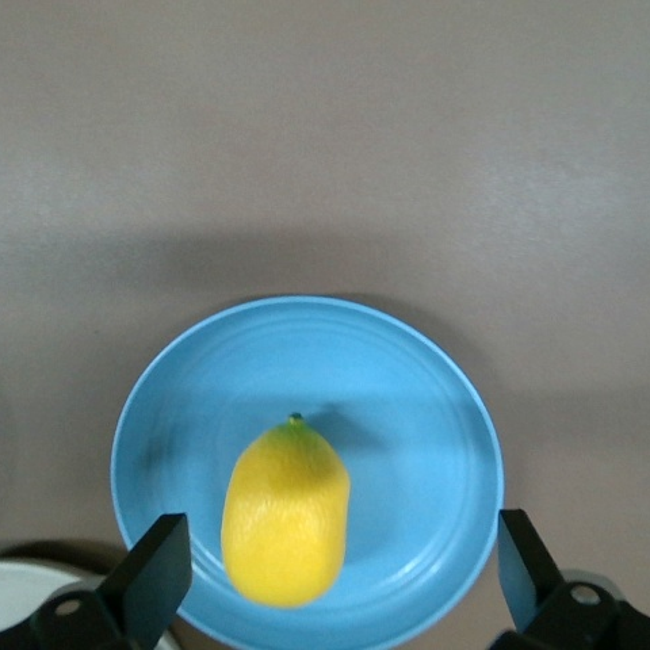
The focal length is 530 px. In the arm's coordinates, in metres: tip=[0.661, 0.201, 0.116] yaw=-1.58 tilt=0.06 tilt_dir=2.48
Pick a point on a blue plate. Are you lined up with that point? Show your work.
Blue plate: pixel (408, 425)
Spot straight below the gripper: (364, 407)
Offset right in the picture ≈ 0.023 m
Offset up in the picture ≈ -0.011 m
Picture right, in the arm's axes = (cos(yaw), sin(yaw)) = (cos(-1.58), sin(-1.58)) = (-0.009, -1.000)
Picture up, in the arm's axes = (-sin(yaw), cos(yaw)) = (1.000, -0.009)
Move = offset right × picture right + offset up × picture up = 0.023 × (-0.009, -1.000) + (-0.011) × (1.000, -0.009) = (-0.011, -0.023) m
Goal = tip + move = (0.661, 0.201) + (-0.011, -0.023) = (0.650, 0.178) m
Length of the move = √((-0.011)² + (-0.023)²) = 0.025 m
Lined up (within 0.02 m)? 0.025 ≥ 0.02, so no
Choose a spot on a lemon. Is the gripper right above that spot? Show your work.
Lemon: pixel (287, 497)
Spot straight below the gripper: (364, 407)
Offset right in the picture ≈ -0.030 m
Offset up in the picture ≈ -0.022 m
Picture right, in the arm's axes = (cos(yaw), sin(yaw)) = (cos(-1.58), sin(-1.58)) = (-0.009, -1.000)
Picture up, in the arm's axes = (-sin(yaw), cos(yaw)) = (1.000, -0.009)
Move = offset right × picture right + offset up × picture up = -0.030 × (-0.009, -1.000) + (-0.022) × (1.000, -0.009) = (-0.022, 0.030) m
Goal = tip + move = (0.661, 0.201) + (-0.022, 0.030) = (0.639, 0.231) m
Length of the move = √((-0.022)² + 0.030²) = 0.037 m
Lined up (within 0.02 m)? 0.037 ≥ 0.02, so no
